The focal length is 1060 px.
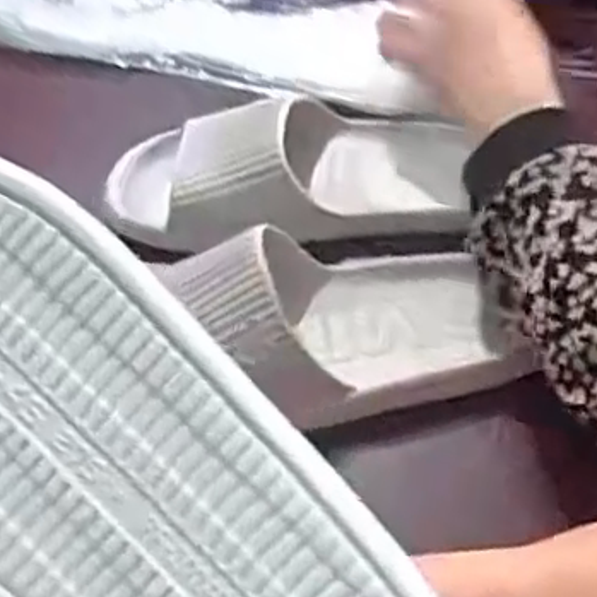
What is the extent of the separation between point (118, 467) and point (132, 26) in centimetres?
57.0

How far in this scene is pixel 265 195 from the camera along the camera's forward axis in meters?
0.67

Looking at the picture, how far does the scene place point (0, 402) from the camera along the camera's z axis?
329 mm

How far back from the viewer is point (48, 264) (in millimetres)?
340

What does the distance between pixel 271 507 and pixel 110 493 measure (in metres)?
0.05

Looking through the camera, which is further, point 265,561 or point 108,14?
point 108,14

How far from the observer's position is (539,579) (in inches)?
12.76

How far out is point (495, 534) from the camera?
0.59 meters

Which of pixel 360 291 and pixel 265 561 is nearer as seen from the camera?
pixel 265 561

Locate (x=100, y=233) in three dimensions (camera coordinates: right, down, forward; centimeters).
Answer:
(-6.3, -2.1, 33.9)

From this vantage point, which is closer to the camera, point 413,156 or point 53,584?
point 53,584

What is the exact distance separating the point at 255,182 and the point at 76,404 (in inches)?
13.94

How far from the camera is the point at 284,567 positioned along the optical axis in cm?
30.6

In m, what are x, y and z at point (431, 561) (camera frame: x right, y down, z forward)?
(0.043, 0.086, 0.340)

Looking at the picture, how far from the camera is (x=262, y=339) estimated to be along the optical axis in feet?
1.89

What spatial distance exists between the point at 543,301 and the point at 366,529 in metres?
0.28

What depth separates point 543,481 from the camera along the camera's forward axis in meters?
0.59

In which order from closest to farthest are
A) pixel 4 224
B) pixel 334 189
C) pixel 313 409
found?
pixel 4 224 < pixel 313 409 < pixel 334 189

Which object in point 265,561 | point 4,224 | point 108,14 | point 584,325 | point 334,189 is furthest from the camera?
point 108,14

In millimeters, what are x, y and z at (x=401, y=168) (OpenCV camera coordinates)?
(70, -88, 721)

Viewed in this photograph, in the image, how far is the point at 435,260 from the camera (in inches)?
25.81

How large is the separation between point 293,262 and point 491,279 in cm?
11.7

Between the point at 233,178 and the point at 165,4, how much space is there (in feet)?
0.73
